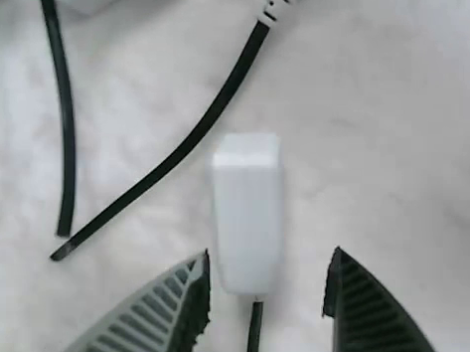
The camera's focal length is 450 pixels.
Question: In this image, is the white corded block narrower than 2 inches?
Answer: Yep

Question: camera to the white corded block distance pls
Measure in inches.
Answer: 5.8

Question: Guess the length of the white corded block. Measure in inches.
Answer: 2.3

